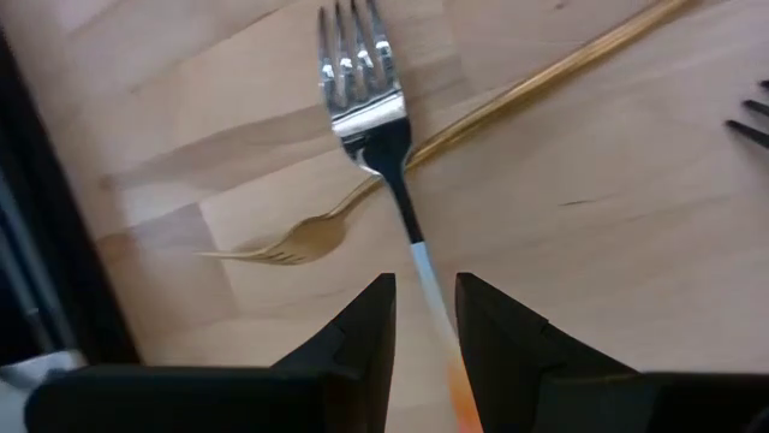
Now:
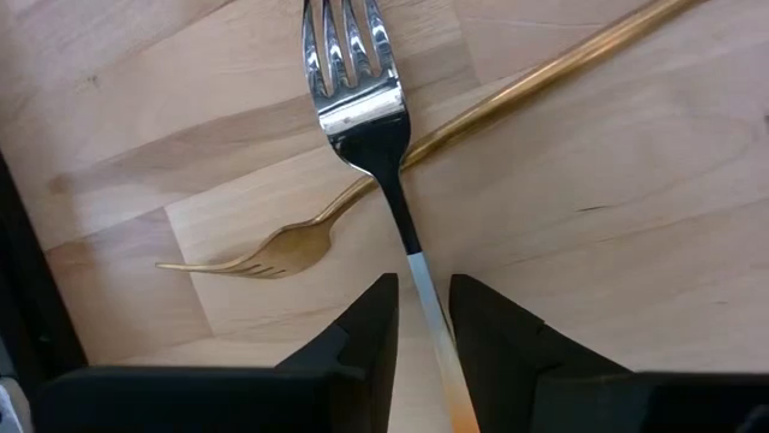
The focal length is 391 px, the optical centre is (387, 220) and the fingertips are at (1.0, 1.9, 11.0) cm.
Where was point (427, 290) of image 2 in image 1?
[427, 272]
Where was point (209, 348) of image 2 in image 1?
[239, 327]
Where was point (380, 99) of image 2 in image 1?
[385, 107]
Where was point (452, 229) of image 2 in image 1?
[453, 221]
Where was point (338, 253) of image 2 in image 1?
[351, 242]
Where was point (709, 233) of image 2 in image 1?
[679, 224]
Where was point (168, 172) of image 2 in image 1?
[201, 171]
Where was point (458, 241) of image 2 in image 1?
[459, 231]
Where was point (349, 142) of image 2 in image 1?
[358, 145]
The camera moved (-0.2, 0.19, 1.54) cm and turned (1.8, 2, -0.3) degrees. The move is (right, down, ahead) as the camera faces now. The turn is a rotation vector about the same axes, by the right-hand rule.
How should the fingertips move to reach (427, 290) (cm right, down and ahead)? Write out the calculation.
Same point in image 1: (427, 272)
Lens distortion: small, but the point shifts too little to triangulate reliably
Estimated depth ≈ 11.0 cm
Right of the camera = (x − centre x) × depth ÷ focal length = (427 − 387) × 11.0 ÷ 391 = 1.1 cm
Down from the camera = (y − centre y) × depth ÷ focal length = (290 − 220) × 11.0 ÷ 391 = 2.0 cm
From the fingertips = (right, down, depth) − fingertips = (1.1, 2.0, 11.0) − (1.0, 1.9, 11.0) = (0.1, 0.1, 0.0) cm
If I closed now, would that point be between the fingertips? yes
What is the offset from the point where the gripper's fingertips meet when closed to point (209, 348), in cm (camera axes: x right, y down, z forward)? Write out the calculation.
Same point in image 1: (239, 327)
Lens distortion: small, but the point shifts too little to triangulate reliably
Estimated depth ≈ 13.7 cm
Right of the camera = (x − centre x) × depth ÷ focal length = (209 − 387) × 13.7 ÷ 391 = -6.2 cm
Down from the camera = (y − centre y) × depth ÷ focal length = (348 − 220) × 13.7 ÷ 391 = 4.5 cm
From the fingertips = (right, down, depth) − fingertips = (-6.2, 4.5, 13.7) − (1.0, 1.9, 11.0) = (-7.2, 2.6, 2.7) cm
If I closed now, would that point be between the fingertips? no
